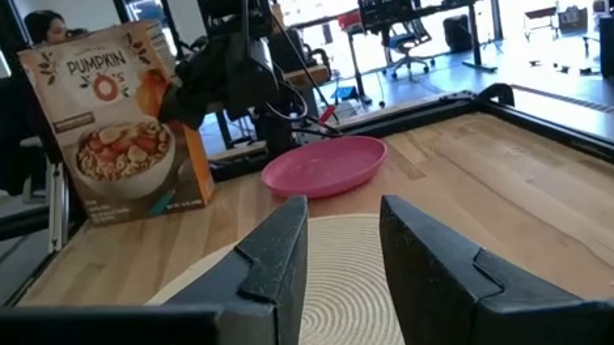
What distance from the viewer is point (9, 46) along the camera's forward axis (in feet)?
2.10

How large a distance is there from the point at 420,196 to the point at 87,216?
0.56m

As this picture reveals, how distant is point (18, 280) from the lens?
613 mm

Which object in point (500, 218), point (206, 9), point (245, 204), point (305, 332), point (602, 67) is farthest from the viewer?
point (602, 67)

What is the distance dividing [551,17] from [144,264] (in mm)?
4679

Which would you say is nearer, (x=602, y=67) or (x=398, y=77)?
(x=602, y=67)

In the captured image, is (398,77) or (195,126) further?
(398,77)

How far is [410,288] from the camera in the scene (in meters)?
0.09

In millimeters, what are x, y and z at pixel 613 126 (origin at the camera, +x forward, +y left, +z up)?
(2613, -1934, 293)

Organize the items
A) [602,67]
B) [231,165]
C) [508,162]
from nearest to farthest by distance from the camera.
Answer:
[508,162] → [231,165] → [602,67]

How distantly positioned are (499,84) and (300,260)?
0.79 m

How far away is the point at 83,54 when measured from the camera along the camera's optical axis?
0.57 metres

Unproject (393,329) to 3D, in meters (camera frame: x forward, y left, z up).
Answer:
(0.338, -0.068, -0.123)

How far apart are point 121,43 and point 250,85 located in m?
0.22

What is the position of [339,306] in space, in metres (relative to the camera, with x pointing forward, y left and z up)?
(0.378, -0.029, -0.117)

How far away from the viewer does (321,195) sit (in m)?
0.58

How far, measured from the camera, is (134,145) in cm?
62.9

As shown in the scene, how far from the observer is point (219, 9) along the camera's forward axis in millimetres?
488

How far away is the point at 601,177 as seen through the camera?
1.529 feet

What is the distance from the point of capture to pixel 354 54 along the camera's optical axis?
3.95 m

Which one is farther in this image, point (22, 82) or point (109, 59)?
point (22, 82)

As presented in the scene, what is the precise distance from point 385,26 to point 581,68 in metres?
1.80

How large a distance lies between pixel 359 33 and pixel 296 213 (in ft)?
13.44
